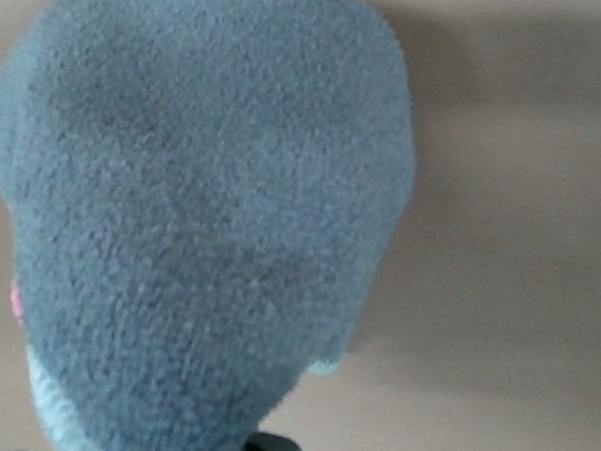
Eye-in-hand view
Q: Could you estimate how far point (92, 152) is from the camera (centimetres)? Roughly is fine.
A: Roughly 13 cm.
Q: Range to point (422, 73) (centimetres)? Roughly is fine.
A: Estimated at 21 cm.
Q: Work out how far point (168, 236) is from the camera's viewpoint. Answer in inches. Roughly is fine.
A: 5 in, roughly.
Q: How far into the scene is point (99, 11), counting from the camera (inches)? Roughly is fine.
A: That's 7 in.
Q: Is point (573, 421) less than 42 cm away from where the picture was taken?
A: yes
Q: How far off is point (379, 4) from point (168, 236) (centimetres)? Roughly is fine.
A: roughly 12 cm
